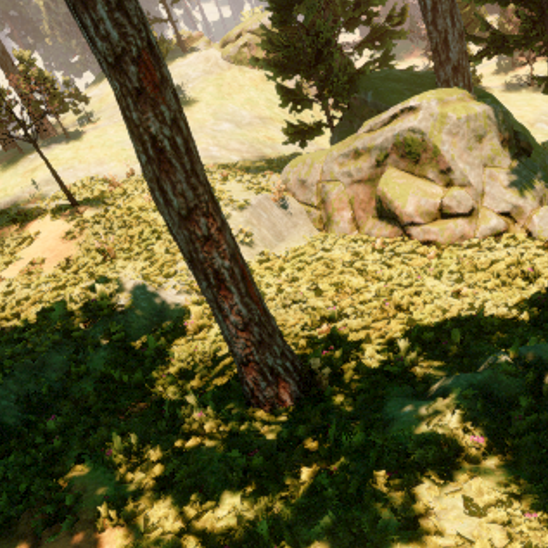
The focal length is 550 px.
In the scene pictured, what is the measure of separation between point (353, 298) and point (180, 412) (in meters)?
5.19

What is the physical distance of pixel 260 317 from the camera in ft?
26.7

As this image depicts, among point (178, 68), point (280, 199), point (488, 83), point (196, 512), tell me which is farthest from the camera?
point (488, 83)

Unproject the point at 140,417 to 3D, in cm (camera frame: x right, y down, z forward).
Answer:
(-230, 251, 945)

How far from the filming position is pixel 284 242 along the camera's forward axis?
1826 cm

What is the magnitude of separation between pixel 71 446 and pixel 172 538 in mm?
3746

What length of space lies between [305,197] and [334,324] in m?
9.74

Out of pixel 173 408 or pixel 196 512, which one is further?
pixel 173 408

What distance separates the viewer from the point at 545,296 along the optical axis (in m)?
10.8

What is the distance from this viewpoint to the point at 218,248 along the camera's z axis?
754 centimetres

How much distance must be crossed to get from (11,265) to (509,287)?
1430cm

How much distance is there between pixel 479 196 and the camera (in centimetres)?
1588

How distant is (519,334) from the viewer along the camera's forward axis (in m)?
9.65

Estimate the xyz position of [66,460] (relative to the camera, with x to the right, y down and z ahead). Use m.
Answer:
(-3.31, 3.00, 8.64)

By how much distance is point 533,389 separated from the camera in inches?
281

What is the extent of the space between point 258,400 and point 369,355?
90.1 inches

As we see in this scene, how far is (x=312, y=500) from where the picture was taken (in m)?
6.01

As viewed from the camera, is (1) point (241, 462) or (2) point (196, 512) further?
(1) point (241, 462)

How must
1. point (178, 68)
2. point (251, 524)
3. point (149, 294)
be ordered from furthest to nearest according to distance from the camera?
1. point (178, 68)
2. point (149, 294)
3. point (251, 524)

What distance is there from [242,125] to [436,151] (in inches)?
1251

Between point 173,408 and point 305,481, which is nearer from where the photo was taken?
point 305,481

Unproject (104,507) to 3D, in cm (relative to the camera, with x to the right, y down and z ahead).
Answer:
(-219, 302, 685)

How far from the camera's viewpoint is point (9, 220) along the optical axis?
21.7 metres
